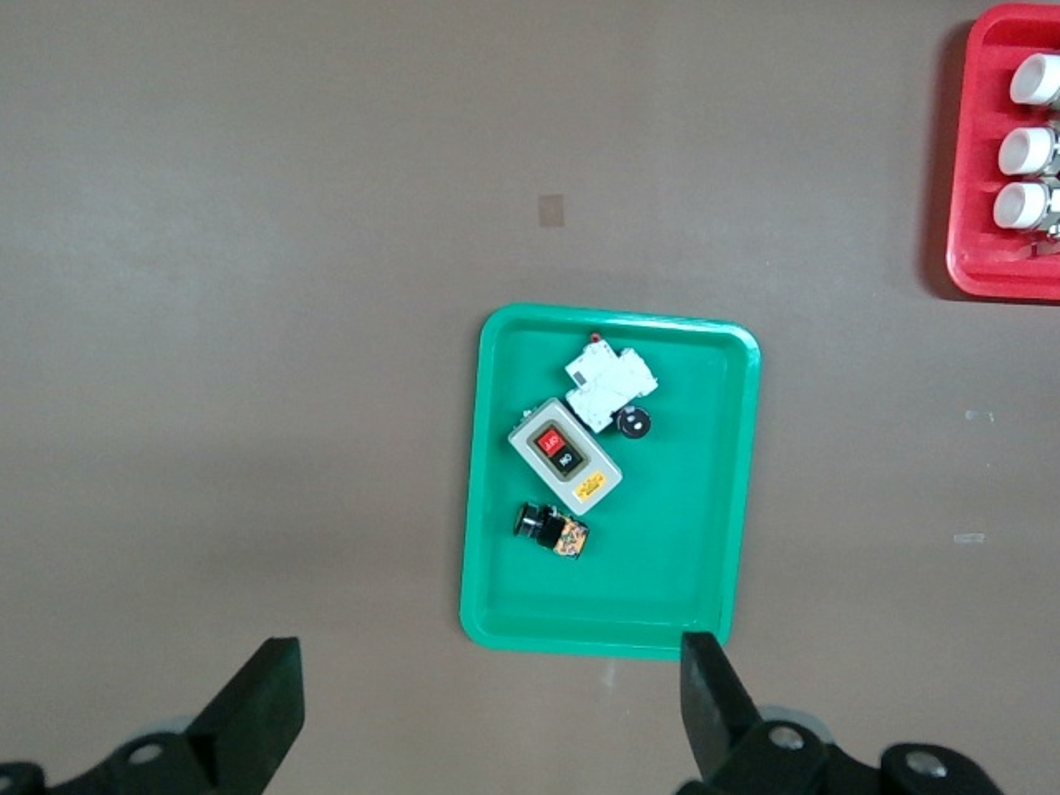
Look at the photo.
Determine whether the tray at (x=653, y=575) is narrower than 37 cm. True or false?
True
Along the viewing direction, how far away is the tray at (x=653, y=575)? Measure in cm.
64.0 cm or so.
